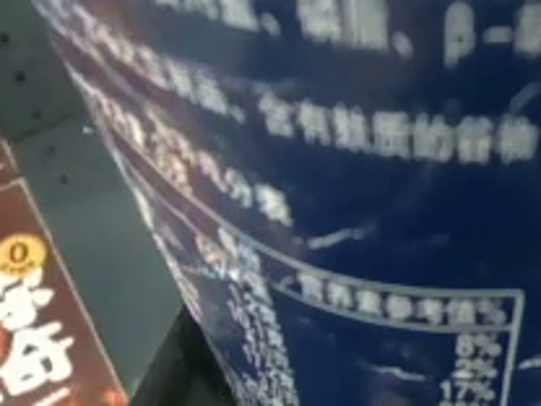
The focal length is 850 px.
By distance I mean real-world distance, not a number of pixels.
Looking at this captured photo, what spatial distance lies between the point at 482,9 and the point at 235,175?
18 millimetres

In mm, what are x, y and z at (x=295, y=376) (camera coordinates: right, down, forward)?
(2, 13, 63)

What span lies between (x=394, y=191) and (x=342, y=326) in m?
0.01

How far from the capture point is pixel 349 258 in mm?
50

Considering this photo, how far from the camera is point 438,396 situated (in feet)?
0.19

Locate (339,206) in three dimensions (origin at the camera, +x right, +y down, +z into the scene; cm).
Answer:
(0.4, 0.0, 4.7)

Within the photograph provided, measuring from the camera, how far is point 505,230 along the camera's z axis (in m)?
0.04

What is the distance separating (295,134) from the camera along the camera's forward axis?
0.04m

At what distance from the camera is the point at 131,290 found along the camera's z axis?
0.48 meters

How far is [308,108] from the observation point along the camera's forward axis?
42mm

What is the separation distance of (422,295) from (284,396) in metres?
0.02

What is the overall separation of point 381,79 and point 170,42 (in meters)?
0.01

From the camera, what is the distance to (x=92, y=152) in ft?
1.79

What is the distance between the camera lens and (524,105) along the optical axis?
3.9cm

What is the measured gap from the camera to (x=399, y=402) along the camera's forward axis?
60mm

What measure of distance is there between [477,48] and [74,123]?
511mm

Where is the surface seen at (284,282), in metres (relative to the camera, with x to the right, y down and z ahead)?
(0.001, 0.005, 0.055)
